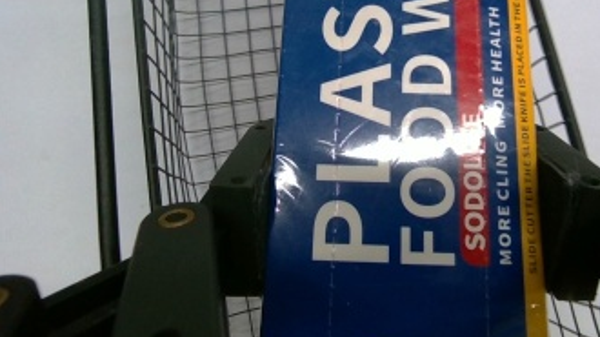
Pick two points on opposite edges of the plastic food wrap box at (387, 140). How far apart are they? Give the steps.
Actual size: about 5.3 cm
Opposite edges: (275, 140), (533, 140)
Size in pixels = 533 - 275 = 258 px
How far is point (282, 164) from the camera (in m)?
0.080
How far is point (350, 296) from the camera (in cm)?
7.3
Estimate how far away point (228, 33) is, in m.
0.222
